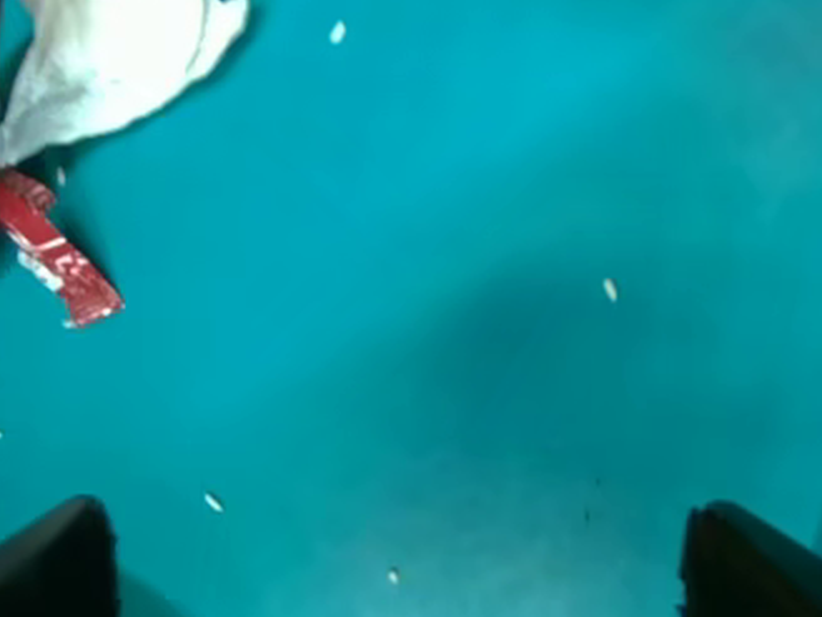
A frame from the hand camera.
Operator: Identify whether the teal tray at (682, 86) is left or right of the gripper in the image.
Robot: right
Operator: Determine whether the white tissue at (136, 36) is within 7cm of the end-effector fingertips. True or false?
Robot: false
